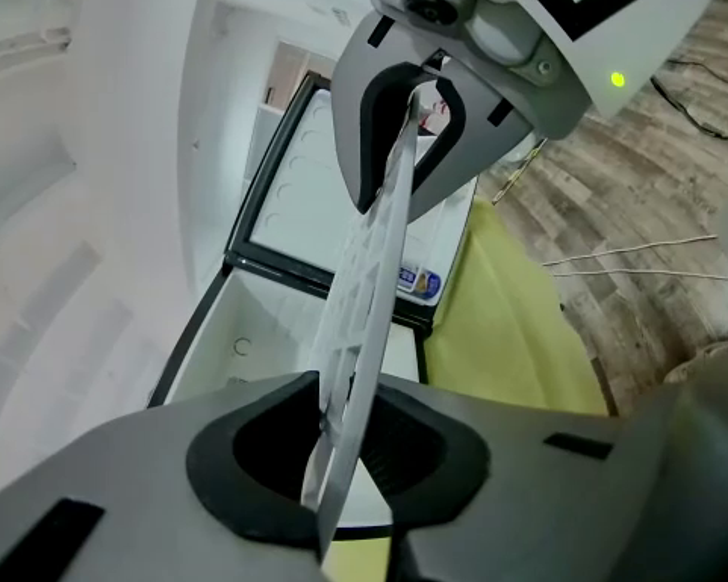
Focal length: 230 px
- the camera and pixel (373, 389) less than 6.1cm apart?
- no
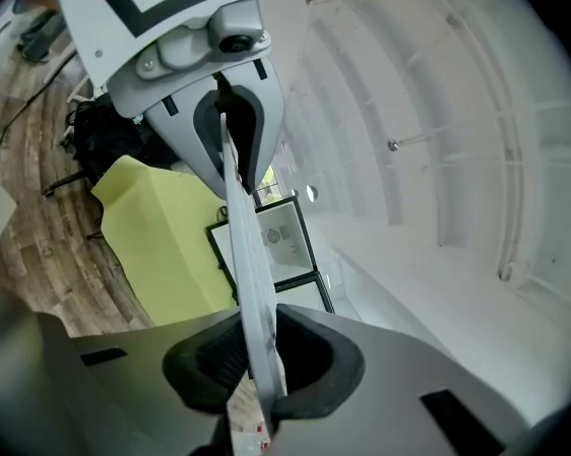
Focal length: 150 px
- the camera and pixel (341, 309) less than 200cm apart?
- no
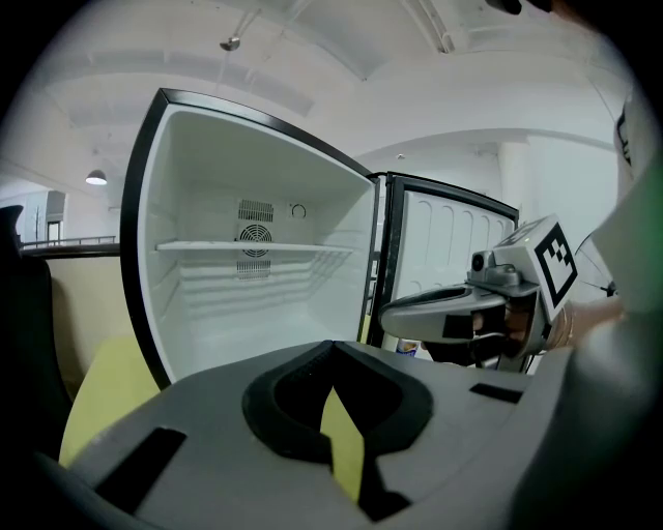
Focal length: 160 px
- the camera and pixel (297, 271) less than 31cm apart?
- no
